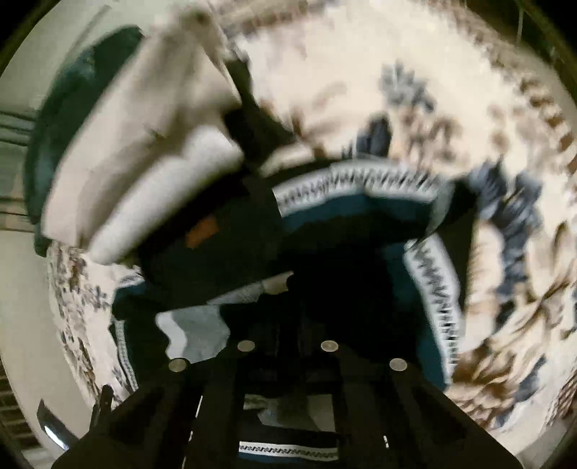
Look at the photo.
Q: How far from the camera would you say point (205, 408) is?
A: 50mm
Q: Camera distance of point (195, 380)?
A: 65mm
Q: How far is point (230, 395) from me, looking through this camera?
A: 56mm
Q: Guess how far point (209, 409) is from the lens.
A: 50mm
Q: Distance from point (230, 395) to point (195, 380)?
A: 17mm
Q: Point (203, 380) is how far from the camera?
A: 65mm
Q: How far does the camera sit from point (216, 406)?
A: 52mm
